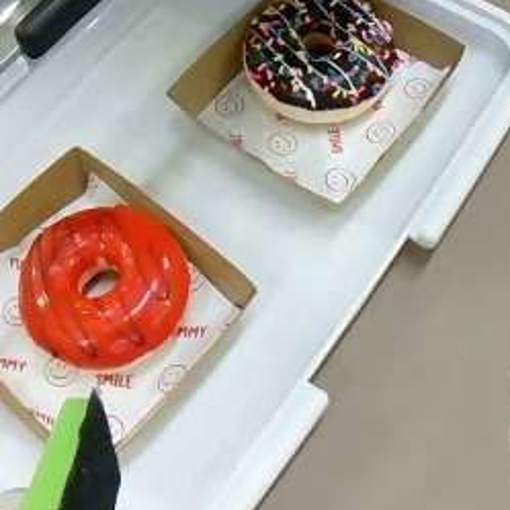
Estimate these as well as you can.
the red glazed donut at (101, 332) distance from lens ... 358 mm
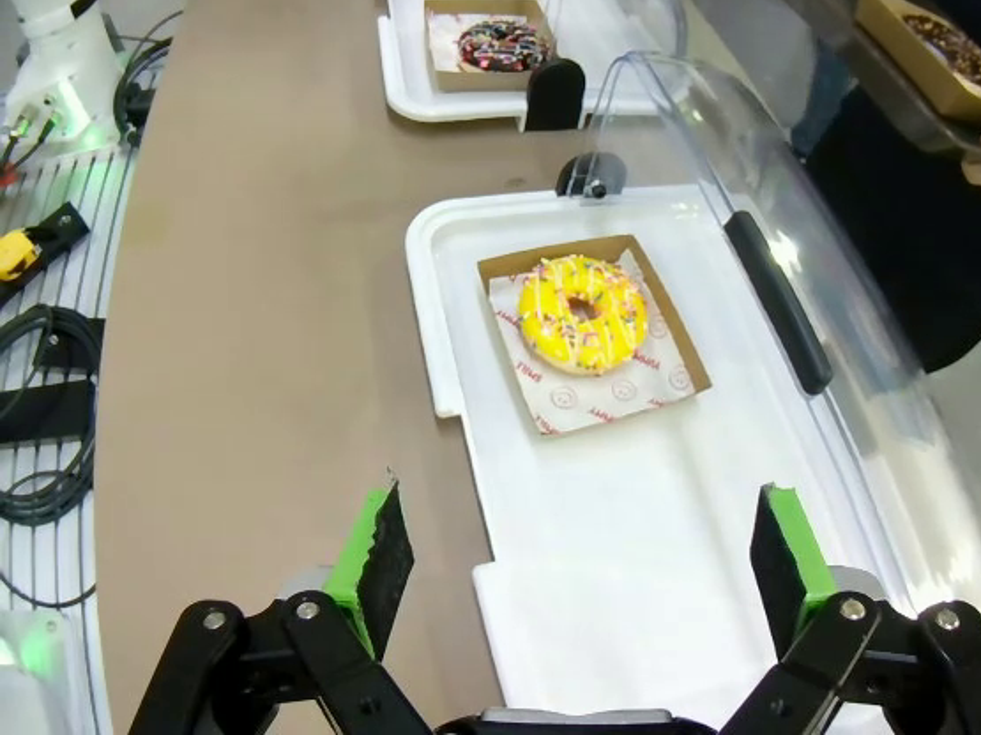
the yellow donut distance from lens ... 438 mm
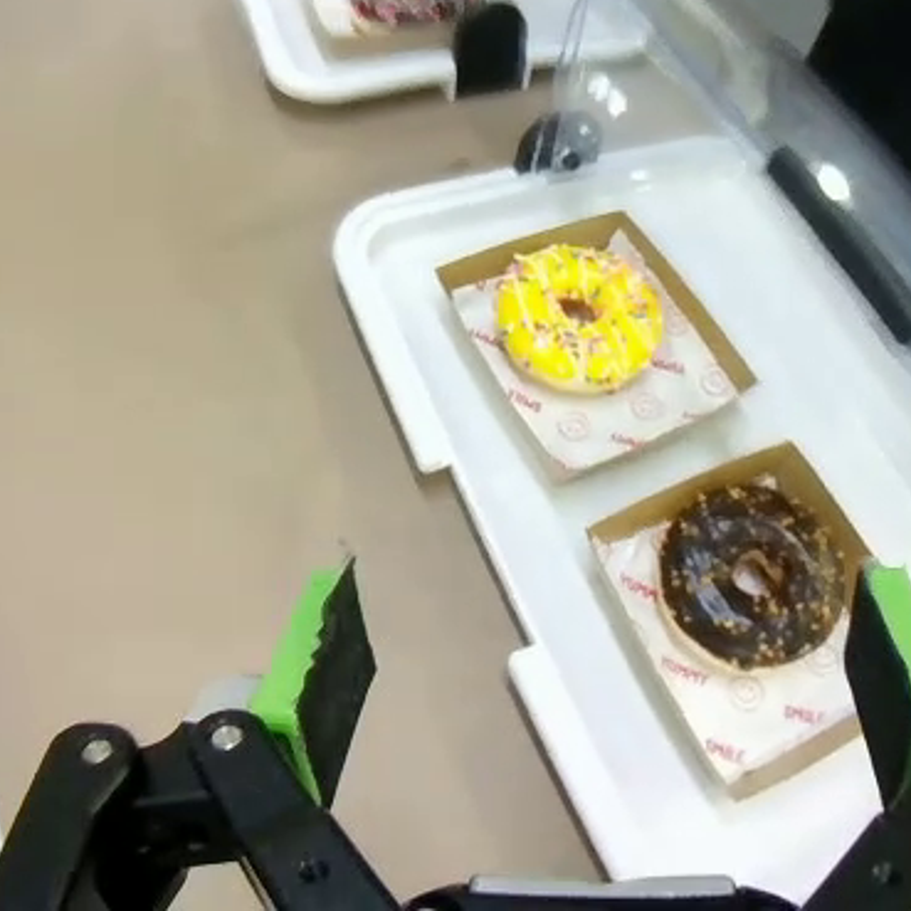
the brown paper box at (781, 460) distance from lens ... 458 mm
